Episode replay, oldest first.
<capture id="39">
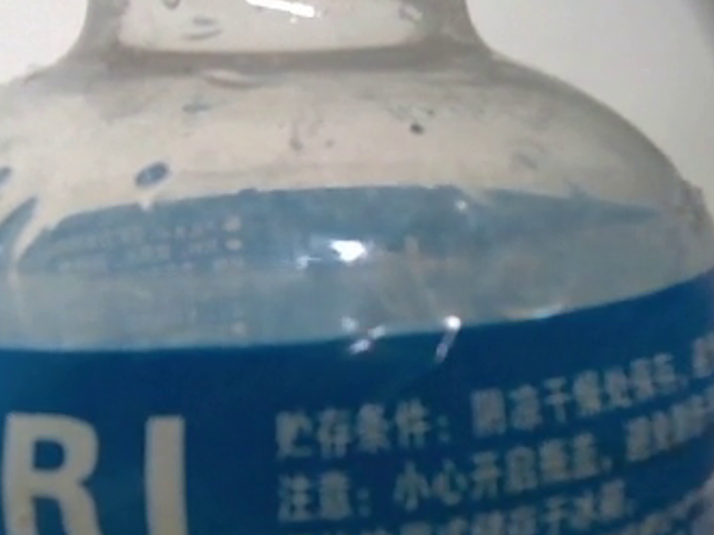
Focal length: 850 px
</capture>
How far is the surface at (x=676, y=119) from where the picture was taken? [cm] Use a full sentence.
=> The surface at (x=676, y=119) has a depth from the camera of 50.2 centimetres.
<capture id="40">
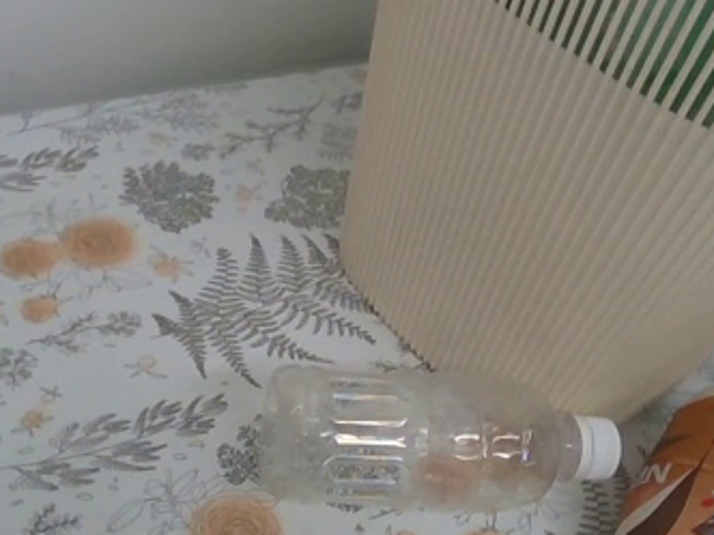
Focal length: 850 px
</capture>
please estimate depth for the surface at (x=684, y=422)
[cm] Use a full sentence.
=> The image puts the surface at (x=684, y=422) at a depth of 40.2 centimetres.
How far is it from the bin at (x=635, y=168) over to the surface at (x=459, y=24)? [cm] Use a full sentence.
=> The estimated distance from the surface at (x=459, y=24) to the bin at (x=635, y=168) is 9.0 centimetres.
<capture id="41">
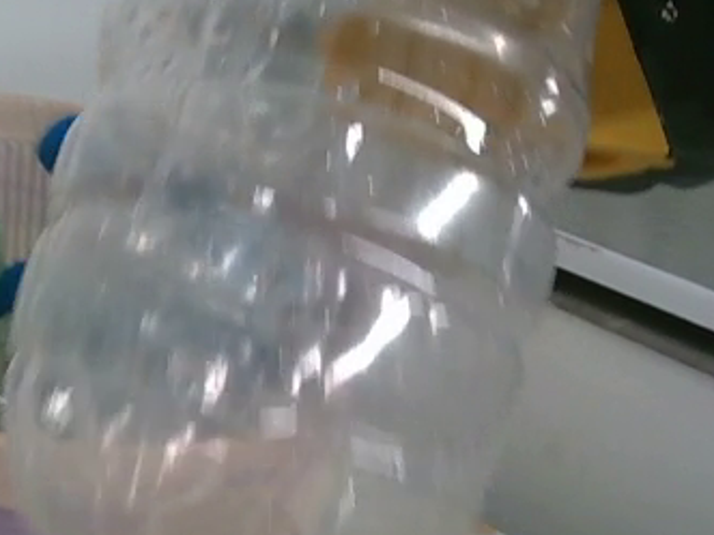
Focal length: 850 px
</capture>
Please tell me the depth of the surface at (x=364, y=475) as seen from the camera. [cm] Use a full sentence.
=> The surface at (x=364, y=475) is at a depth of 9.5 centimetres.
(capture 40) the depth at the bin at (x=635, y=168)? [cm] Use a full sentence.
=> The bin at (x=635, y=168) lies at roughly 31.9 centimetres from the camera.
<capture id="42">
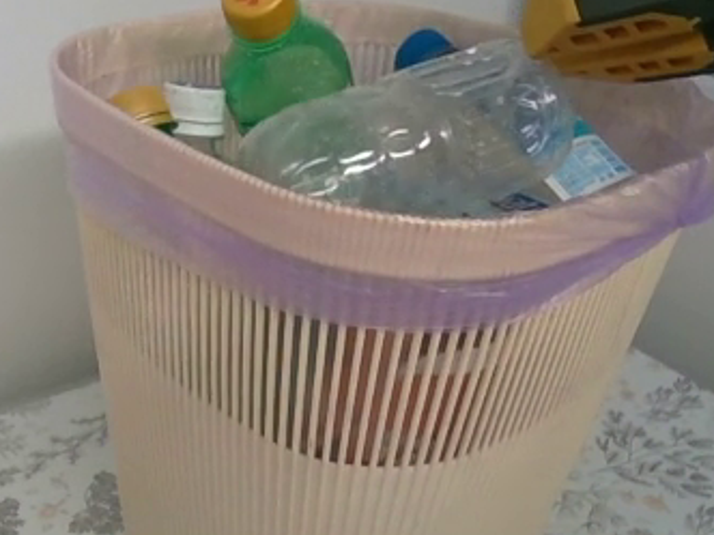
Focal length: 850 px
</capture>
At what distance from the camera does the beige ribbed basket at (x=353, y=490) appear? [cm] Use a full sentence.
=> Measured from the camera, the beige ribbed basket at (x=353, y=490) is 31.2 centimetres away.
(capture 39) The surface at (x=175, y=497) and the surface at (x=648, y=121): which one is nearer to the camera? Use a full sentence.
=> Depth-wise, of the surface at (x=175, y=497) and the surface at (x=648, y=121), the nearer is the surface at (x=175, y=497).
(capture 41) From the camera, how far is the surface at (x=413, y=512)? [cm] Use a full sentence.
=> Relative to the camera, the surface at (x=413, y=512) sits at a depth of 10.0 centimetres.
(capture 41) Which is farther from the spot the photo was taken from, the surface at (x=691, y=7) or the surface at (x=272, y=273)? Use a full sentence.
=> Of the two, the surface at (x=691, y=7) and the surface at (x=272, y=273), the farther is the surface at (x=691, y=7).
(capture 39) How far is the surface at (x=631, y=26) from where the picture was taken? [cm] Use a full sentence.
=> Relative to the camera, the surface at (x=631, y=26) sits at a depth of 48.6 centimetres.
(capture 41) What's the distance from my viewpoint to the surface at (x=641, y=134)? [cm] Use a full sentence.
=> From the lens, the surface at (x=641, y=134) is about 15.6 centimetres away.
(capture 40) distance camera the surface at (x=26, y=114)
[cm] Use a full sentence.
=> The estimated depth of the surface at (x=26, y=114) from the camera is 54.0 centimetres.
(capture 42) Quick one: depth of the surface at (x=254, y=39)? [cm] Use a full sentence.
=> The distance between the lens and the surface at (x=254, y=39) is 37.3 centimetres.
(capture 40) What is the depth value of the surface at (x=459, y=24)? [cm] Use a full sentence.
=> The z-distance from the camera to the surface at (x=459, y=24) is 34.9 centimetres.
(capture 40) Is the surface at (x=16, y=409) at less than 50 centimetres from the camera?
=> Yes.
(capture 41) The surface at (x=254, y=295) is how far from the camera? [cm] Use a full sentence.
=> In camera coordinates, the surface at (x=254, y=295) has a depth of 9.3 centimetres.
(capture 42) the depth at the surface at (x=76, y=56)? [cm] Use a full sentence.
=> The depth at the surface at (x=76, y=56) is 36.1 centimetres.
